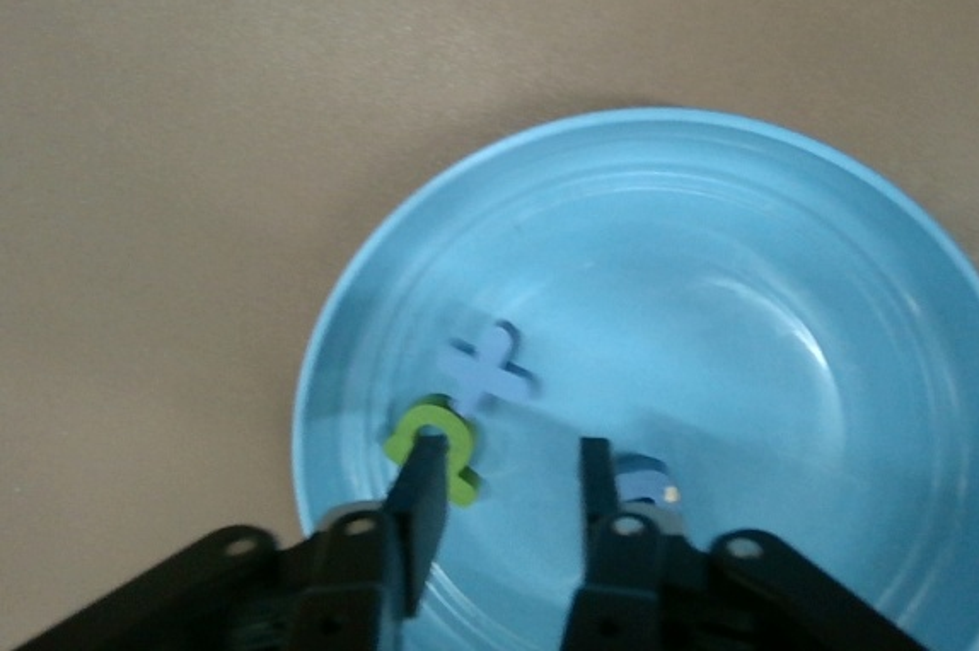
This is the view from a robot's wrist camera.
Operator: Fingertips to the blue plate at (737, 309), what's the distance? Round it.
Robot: That's about 3 inches.
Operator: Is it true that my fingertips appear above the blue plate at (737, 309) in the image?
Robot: No.
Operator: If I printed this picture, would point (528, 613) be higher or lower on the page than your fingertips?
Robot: In the picture, point (528, 613) appears lower than the fingertips.
